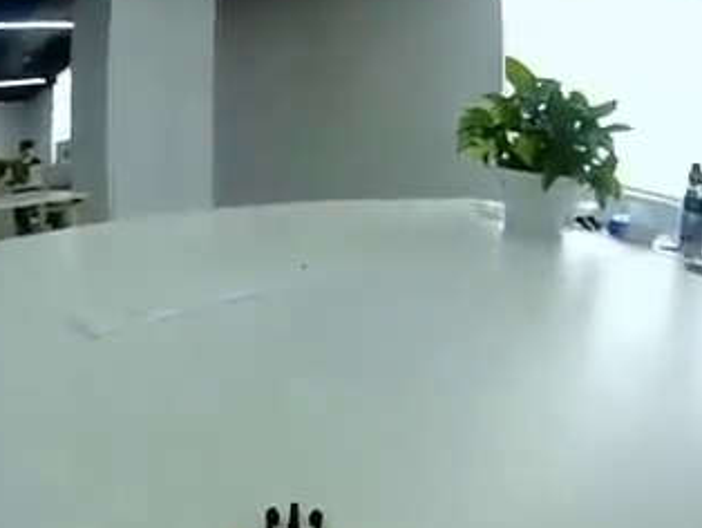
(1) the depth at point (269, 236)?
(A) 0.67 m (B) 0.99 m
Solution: A
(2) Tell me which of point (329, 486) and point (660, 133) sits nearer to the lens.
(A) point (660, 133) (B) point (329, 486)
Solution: B
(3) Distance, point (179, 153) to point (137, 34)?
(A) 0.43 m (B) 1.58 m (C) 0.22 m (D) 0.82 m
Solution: D
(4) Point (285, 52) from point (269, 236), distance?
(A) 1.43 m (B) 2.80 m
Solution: B
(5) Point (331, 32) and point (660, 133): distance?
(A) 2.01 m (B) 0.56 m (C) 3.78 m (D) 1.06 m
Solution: A
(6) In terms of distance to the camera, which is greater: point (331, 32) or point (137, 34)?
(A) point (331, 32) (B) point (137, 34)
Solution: A
